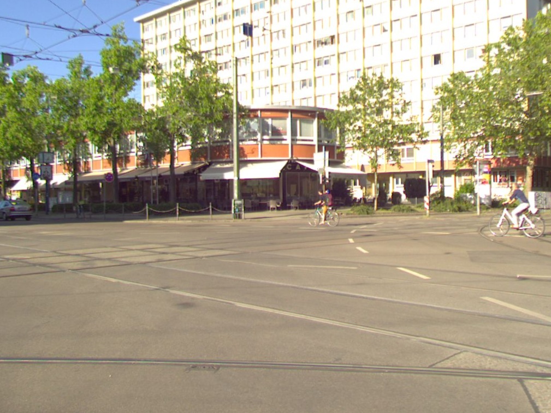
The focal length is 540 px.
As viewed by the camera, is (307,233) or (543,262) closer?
(543,262)

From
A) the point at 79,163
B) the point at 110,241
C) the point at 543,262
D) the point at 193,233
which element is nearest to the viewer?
the point at 543,262

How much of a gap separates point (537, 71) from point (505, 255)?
4028 cm

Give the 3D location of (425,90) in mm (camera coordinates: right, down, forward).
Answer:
(19708, -14705, 69935)

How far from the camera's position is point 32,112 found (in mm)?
59157

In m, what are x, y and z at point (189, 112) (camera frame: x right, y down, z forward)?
(-6.16, -6.63, 39.57)

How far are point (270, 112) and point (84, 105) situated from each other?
16187 mm

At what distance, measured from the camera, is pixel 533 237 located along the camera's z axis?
43.9 feet

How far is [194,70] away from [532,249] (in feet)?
113

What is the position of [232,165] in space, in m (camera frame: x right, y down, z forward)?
(-3.19, -3.07, 41.41)

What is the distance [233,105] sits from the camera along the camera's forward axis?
39.9m

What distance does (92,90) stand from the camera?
1817 inches

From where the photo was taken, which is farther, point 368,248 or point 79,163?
point 79,163

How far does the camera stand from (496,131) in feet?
154

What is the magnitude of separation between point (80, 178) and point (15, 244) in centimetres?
5819

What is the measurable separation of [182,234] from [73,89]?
1758 inches

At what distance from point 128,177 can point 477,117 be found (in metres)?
35.8

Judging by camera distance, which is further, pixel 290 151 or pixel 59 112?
pixel 59 112

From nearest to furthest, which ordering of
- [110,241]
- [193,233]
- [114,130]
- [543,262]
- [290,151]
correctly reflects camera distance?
[543,262] → [110,241] → [193,233] → [290,151] → [114,130]

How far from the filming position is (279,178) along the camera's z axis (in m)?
54.0

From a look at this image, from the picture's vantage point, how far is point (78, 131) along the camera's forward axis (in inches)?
1995

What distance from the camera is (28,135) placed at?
56.4 meters

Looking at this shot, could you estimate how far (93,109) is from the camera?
46.3m
